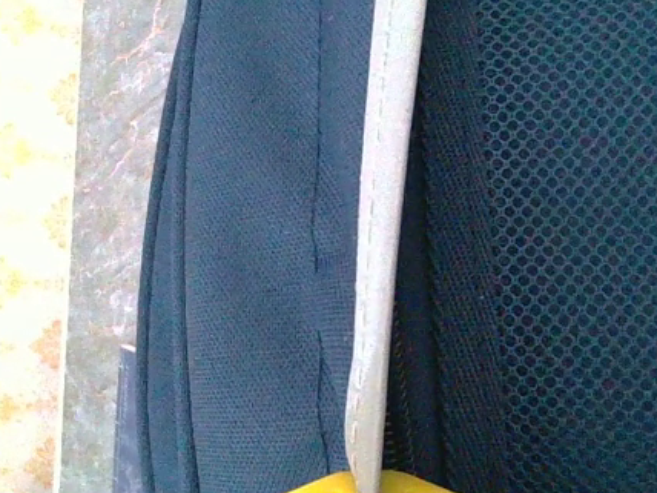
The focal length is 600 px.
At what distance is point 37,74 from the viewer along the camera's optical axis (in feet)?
2.27

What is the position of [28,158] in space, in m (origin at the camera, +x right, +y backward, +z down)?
(-0.329, -0.691, -0.095)

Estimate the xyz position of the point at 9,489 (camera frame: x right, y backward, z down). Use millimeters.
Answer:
(-361, -694, 276)

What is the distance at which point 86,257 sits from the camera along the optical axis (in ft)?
1.98

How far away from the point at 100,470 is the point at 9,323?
8.76 inches

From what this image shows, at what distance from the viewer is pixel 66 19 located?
27.88 inches

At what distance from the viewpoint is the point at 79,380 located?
0.60 meters

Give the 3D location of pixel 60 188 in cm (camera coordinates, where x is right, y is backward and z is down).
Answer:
(-30.5, -71.5, -6.6)

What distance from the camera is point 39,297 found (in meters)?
0.71

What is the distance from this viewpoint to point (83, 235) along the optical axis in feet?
2.00

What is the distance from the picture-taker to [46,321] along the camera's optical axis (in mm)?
712

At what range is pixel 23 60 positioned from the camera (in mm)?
682

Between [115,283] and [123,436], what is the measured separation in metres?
0.14

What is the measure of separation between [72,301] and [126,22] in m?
0.28

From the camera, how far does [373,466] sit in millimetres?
76
